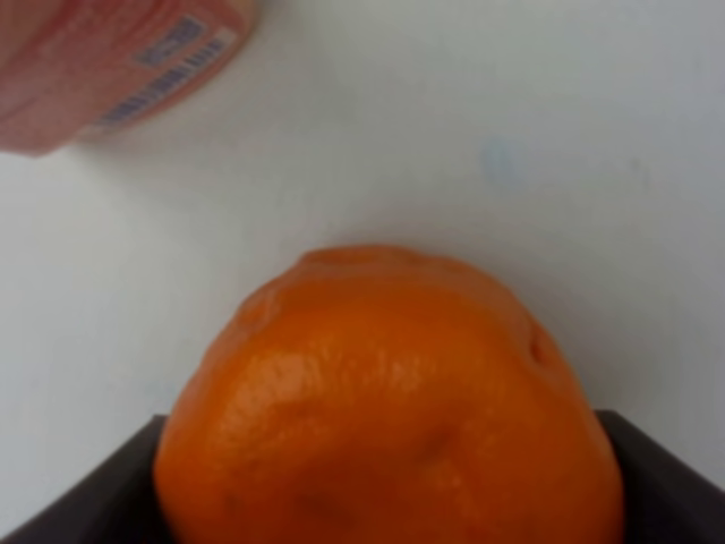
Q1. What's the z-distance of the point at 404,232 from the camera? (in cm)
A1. 13.7 cm.

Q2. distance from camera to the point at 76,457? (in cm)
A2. Depth: 10.1 cm.

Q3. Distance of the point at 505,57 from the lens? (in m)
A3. Its depth is about 0.130 m.

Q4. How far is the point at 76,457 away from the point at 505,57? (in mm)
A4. I get 101 mm.

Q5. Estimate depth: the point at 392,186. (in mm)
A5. Depth: 135 mm.

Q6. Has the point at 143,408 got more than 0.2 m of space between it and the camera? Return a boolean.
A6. false

